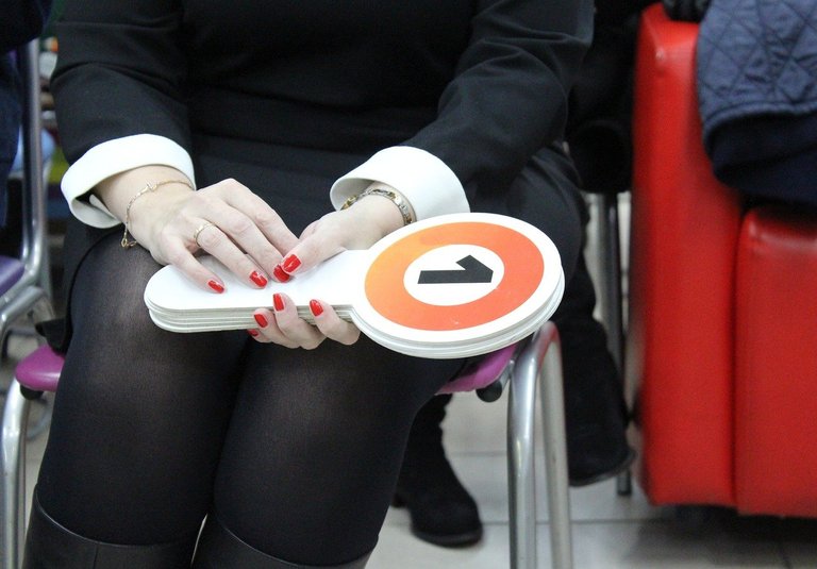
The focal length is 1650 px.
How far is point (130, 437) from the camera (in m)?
1.306
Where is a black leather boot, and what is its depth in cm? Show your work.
Pixel: (589, 389)
Endpoints: (579, 260), (600, 481)
Size in the image = sqrt((600 - 579)^2 + (481 - 260)^2) = 222 px
Physical size: about 26.1 cm
Distance = focal length * physical size / size in the image = 1650 * 26.1 / 222 = 194.0 cm
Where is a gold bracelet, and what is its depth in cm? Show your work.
Pixel: (386, 195)
Endpoints: (352, 196), (413, 212)
Size in the image = sqrt((413 - 352)^2 + (212 - 196)^2) = 63 px
Physical size: about 5.3 cm
Distance = focal length * physical size / size in the image = 1650 * 5.3 / 63 = 138.8 cm
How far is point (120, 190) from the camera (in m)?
1.419
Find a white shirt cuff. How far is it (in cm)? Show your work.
Pixel: (407, 181)
Endpoints: (338, 178), (464, 189)
Size in the image = sqrt((464 - 338)^2 + (189 - 178)^2) = 126 px
Physical size: about 10.7 cm
Distance = focal length * physical size / size in the image = 1650 * 10.7 / 126 = 140.1 cm
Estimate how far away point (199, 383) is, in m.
1.333
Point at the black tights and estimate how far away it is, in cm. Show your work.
Pixel: (222, 428)
Endpoints: (56, 396), (398, 463)
Size in the image = sqrt((398 - 56)^2 + (463 - 396)^2) = 349 px
Physical size: about 27.8 cm
Distance = focal length * physical size / size in the image = 1650 * 27.8 / 349 = 131.4 cm
